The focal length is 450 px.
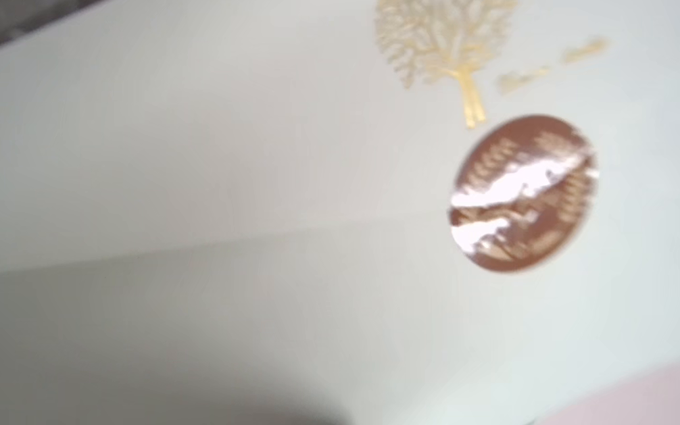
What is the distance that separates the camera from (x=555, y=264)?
96mm

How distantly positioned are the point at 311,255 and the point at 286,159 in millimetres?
17

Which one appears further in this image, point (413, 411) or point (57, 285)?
point (413, 411)

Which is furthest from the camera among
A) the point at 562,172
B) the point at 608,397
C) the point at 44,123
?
the point at 608,397

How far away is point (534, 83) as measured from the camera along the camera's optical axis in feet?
0.278

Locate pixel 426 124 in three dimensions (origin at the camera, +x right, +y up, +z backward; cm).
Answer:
(1.5, 1.4, -8.1)

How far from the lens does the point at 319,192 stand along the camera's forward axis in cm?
7.9

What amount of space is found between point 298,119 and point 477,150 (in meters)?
0.034

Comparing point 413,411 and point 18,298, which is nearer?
point 18,298

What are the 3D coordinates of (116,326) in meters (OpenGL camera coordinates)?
(-0.037, -0.018, -0.074)

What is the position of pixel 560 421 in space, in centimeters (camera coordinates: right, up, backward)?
(5.7, -5.1, -11.9)

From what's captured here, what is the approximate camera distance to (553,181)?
9.0cm

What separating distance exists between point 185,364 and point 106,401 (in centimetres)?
1.4

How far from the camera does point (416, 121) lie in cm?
8.1

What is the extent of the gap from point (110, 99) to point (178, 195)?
1.6 cm

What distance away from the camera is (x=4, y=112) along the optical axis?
64 mm

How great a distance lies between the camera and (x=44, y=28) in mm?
65

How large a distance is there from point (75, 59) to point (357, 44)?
0.140 ft

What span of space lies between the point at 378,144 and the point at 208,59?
0.101 ft

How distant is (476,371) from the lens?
0.100 metres

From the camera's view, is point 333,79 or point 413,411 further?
point 413,411

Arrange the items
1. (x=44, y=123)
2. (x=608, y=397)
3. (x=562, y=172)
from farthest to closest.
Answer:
1. (x=608, y=397)
2. (x=562, y=172)
3. (x=44, y=123)

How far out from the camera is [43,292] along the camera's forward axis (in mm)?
69
